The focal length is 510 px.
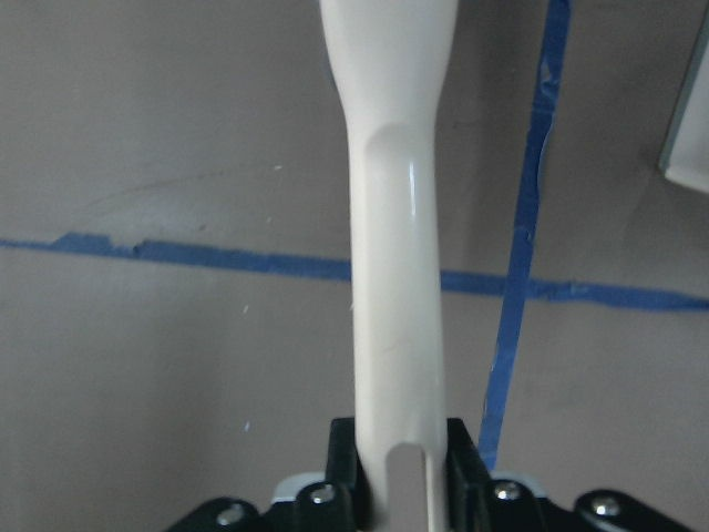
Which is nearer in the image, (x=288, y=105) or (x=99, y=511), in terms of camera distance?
(x=288, y=105)

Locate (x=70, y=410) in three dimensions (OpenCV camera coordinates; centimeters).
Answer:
(-14.6, 7.2, 26.0)

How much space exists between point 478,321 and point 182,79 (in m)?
0.172

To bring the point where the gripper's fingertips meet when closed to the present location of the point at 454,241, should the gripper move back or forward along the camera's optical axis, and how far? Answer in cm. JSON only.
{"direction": "forward", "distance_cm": 7.4}

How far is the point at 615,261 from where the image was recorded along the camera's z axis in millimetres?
233

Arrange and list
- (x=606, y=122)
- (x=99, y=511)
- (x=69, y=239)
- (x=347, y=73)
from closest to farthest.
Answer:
(x=347, y=73)
(x=606, y=122)
(x=69, y=239)
(x=99, y=511)

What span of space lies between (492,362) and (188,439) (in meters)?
0.157

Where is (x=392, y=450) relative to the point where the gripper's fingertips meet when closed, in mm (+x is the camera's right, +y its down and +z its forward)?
(-3, -11, -29)

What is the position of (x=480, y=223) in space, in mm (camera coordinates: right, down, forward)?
(55, -20, 232)

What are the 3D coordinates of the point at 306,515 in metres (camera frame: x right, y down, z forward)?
(-0.011, 0.051, 0.105)

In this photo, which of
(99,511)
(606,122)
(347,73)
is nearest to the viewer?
(347,73)

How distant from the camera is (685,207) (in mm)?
226

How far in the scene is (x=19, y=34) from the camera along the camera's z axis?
0.735 ft

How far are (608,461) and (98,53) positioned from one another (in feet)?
1.003

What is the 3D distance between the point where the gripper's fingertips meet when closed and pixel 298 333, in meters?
0.099

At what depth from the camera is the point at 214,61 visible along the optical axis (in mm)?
223

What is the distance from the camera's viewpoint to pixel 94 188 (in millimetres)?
236

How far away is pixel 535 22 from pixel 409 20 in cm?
10.2

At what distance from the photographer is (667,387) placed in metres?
0.245

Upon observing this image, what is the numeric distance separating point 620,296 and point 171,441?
0.755ft

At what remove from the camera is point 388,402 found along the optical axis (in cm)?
13.2

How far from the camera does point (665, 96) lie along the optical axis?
21.5 centimetres

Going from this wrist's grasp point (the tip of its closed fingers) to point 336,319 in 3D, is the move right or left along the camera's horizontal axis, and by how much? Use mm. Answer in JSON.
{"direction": "left", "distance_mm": 23}

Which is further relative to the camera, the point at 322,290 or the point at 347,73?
the point at 322,290

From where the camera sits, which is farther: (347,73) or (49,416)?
(49,416)

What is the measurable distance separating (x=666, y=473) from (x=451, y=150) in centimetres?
19.3

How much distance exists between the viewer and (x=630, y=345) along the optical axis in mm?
241
